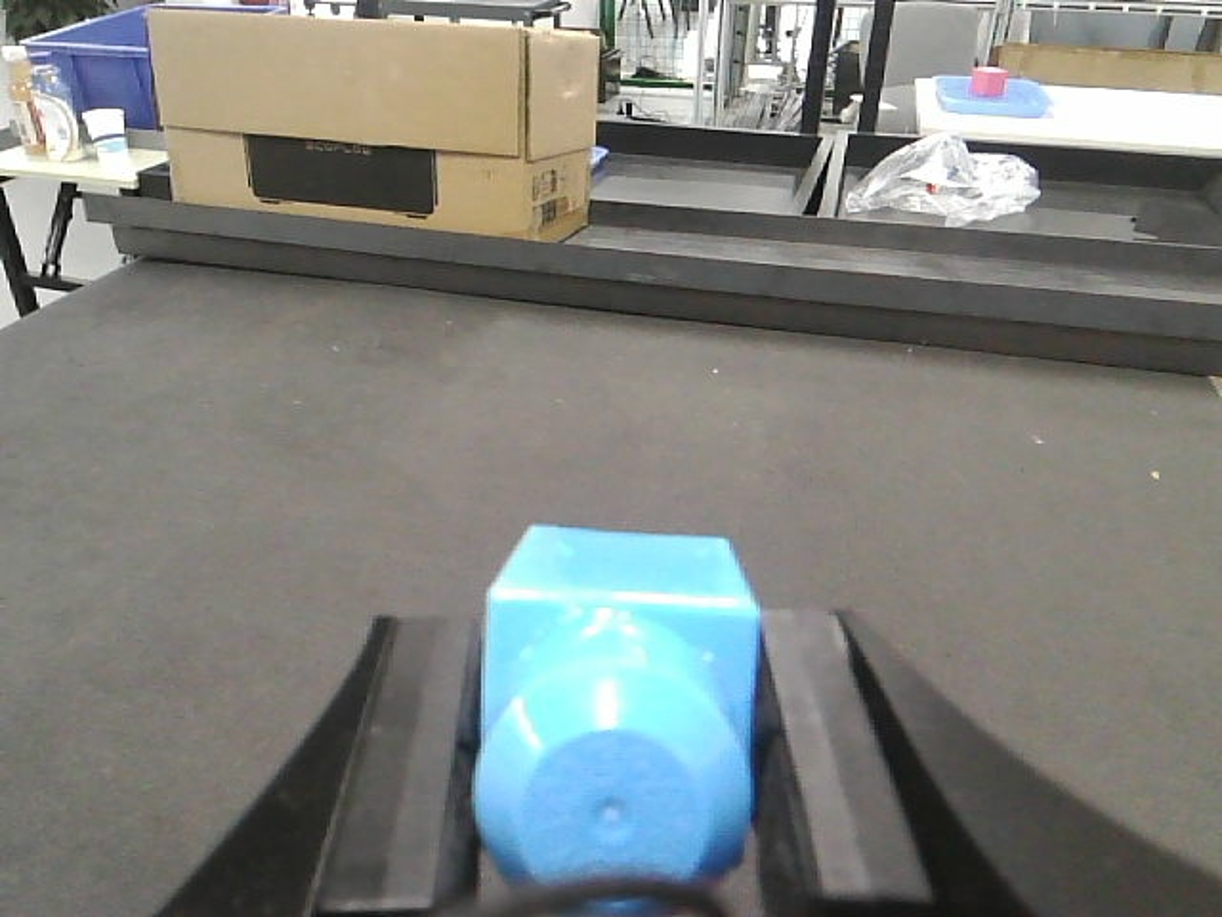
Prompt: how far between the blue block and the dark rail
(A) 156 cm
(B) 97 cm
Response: B

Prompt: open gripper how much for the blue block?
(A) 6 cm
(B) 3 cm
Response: B

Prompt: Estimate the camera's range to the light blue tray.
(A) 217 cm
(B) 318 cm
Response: A

